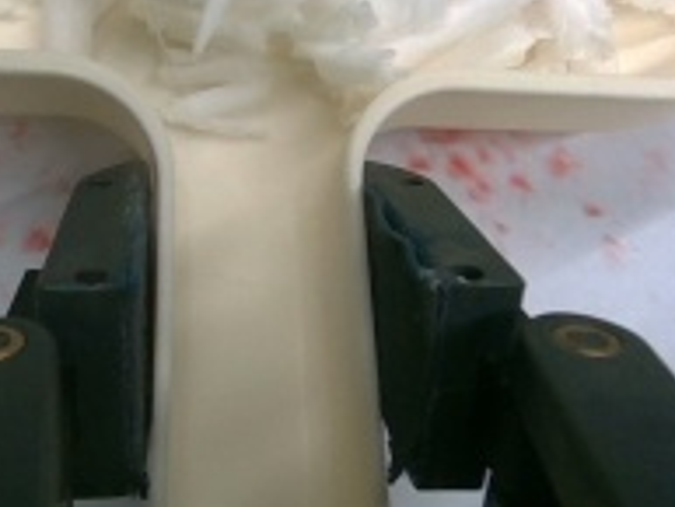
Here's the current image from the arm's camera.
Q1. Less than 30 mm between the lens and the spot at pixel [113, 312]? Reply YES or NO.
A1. NO

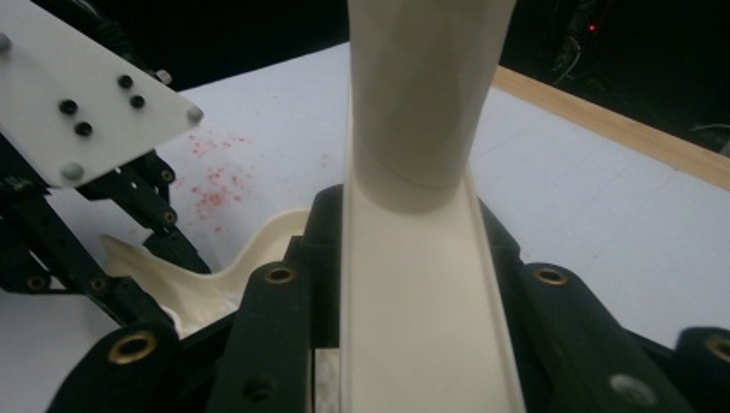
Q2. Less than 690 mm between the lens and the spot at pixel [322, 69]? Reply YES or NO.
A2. YES

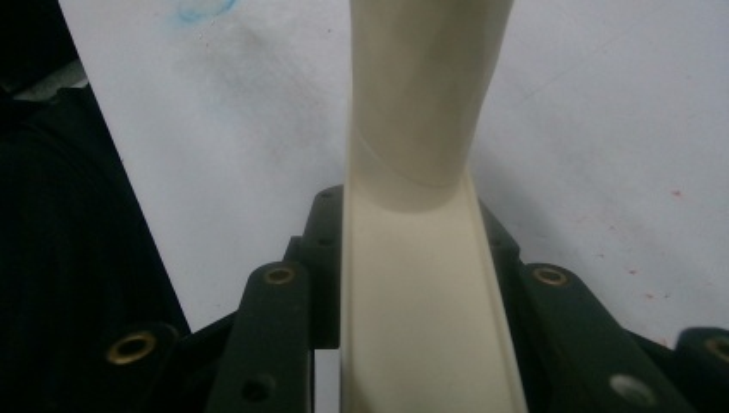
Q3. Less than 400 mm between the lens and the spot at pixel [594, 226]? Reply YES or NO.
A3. YES

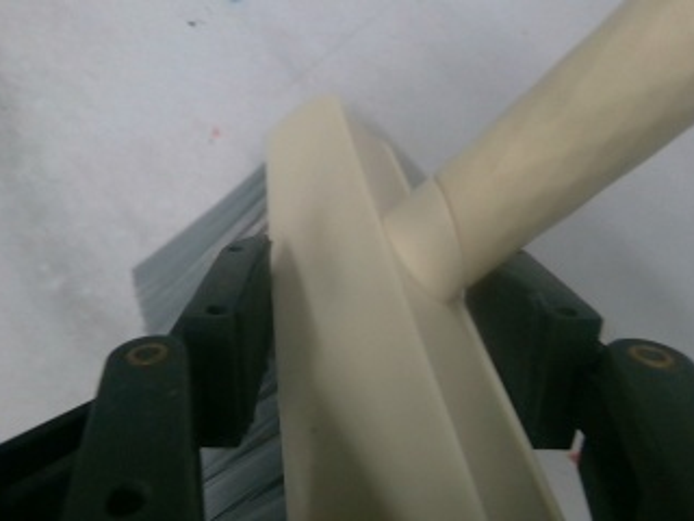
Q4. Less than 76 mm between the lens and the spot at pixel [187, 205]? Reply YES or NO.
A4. NO

